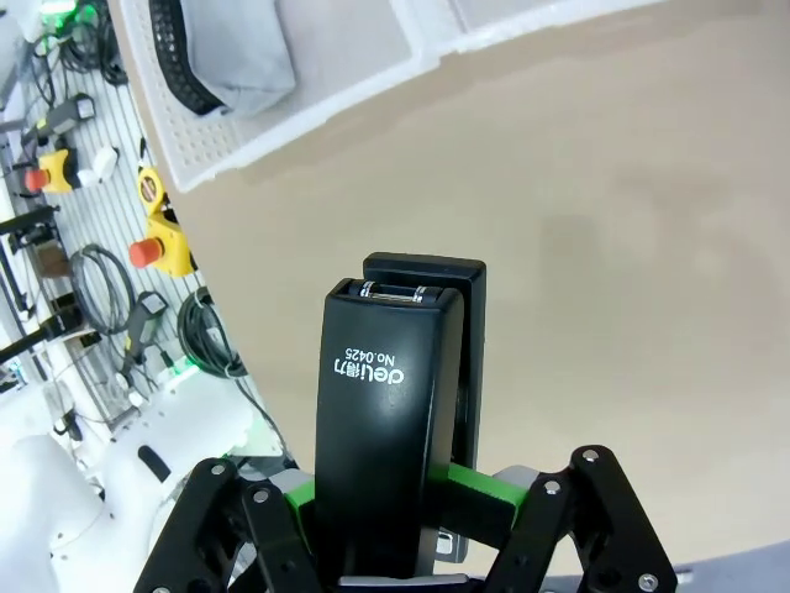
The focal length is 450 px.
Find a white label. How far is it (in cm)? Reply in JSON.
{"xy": [363, 365], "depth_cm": 9.4}
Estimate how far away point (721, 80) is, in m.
0.203
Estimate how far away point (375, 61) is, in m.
0.287
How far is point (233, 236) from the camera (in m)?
0.405
